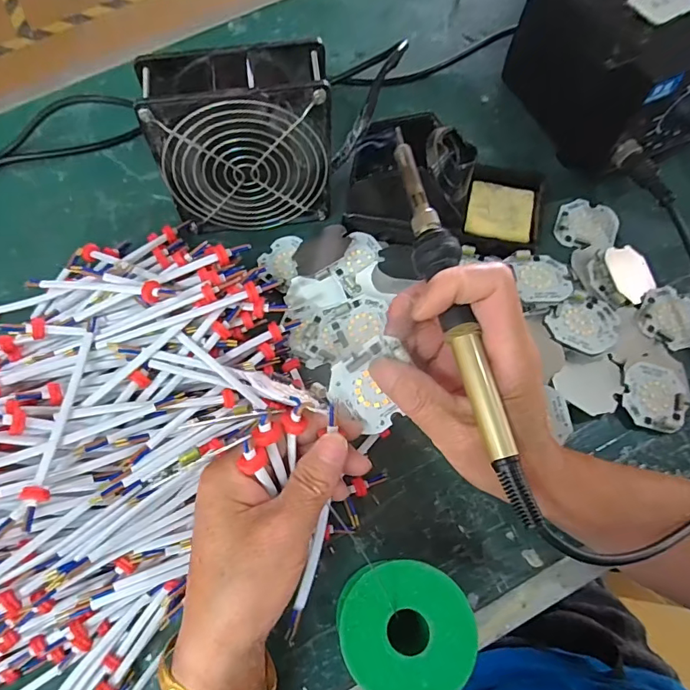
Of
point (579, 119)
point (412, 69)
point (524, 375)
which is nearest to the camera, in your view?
point (524, 375)

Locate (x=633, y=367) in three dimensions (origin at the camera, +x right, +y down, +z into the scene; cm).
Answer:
(20.7, 2.0, 34.7)

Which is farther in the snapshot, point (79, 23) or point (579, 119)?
point (79, 23)

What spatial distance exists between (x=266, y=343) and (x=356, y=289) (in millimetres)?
84

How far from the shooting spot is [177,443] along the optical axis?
27.9 centimetres

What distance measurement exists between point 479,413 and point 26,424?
0.772ft

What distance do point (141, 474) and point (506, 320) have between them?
0.22 m

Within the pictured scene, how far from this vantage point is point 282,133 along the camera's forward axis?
1.035 feet

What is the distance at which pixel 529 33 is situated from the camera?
1.387ft

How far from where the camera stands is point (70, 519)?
243 millimetres

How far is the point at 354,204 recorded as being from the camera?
0.38 metres

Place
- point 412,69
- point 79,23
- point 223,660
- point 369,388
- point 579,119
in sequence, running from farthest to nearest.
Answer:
point 79,23 → point 412,69 → point 579,119 → point 369,388 → point 223,660

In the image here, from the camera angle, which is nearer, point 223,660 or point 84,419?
point 223,660

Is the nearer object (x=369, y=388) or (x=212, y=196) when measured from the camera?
(x=369, y=388)

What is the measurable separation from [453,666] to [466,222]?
1.014 ft

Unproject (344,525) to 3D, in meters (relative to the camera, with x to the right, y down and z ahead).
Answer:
(-0.001, 0.124, 0.296)

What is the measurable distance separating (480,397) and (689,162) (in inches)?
14.05

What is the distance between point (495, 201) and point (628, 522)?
0.835 ft

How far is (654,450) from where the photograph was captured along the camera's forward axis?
1.094 ft

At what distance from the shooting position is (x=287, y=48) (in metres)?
0.31

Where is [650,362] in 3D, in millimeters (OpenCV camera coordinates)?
(220, 17, 351)

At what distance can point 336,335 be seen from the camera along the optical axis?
0.35 meters

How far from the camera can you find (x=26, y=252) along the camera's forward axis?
378 millimetres
